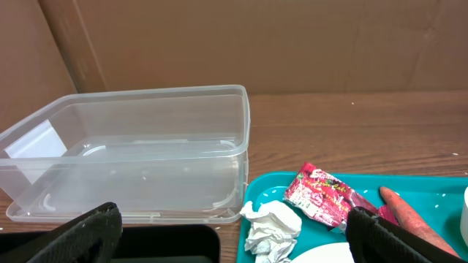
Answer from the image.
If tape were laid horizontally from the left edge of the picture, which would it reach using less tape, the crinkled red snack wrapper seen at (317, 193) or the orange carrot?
the crinkled red snack wrapper
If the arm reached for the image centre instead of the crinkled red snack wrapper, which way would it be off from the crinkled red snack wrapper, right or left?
left
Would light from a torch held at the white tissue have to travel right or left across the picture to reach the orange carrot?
right
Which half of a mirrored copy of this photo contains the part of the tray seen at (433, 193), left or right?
left
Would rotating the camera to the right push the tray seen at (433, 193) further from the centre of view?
no
